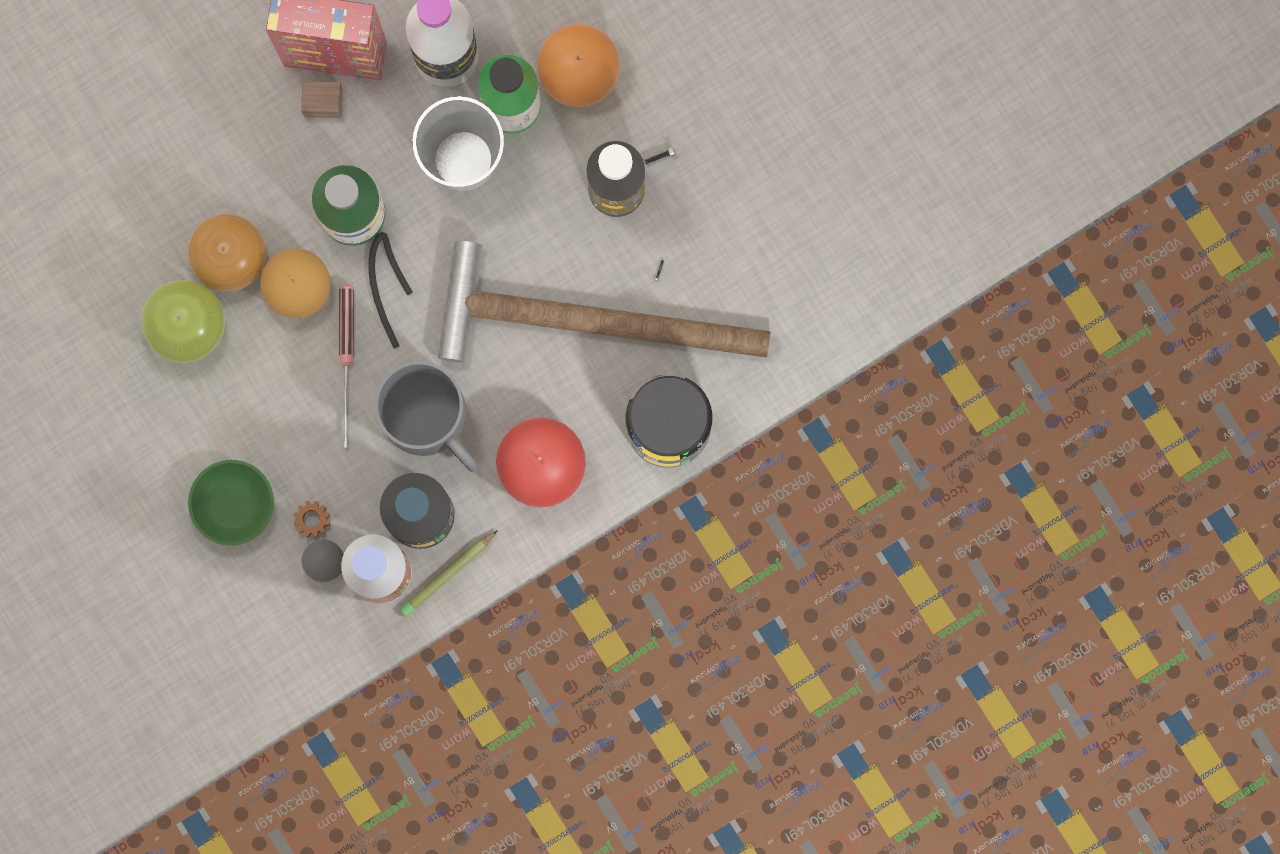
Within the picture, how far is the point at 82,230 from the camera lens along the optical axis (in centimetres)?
369.6

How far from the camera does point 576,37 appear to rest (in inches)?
143.54

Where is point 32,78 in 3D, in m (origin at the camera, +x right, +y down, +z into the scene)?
(-0.568, -0.326, 3.709)

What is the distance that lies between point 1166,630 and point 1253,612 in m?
0.10

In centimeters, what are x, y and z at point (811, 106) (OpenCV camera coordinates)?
(16.0, -29.9, 370.7)

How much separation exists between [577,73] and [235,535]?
1.737ft

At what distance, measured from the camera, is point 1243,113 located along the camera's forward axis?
3706 mm

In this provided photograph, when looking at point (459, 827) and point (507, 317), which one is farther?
point (459, 827)

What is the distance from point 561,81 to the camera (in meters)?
3.65

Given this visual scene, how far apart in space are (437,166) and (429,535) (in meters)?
0.36

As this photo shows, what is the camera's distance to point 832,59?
3711mm

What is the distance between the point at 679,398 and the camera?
3.58 m

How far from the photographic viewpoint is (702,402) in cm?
357.7

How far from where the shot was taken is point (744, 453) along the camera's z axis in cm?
429.5

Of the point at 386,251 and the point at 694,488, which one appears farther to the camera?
the point at 694,488

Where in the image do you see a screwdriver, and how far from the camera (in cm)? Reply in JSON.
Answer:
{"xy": [346, 342], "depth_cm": 367.4}

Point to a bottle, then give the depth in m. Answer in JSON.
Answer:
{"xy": [348, 205], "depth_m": 3.555}

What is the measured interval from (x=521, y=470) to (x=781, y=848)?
81.5 centimetres
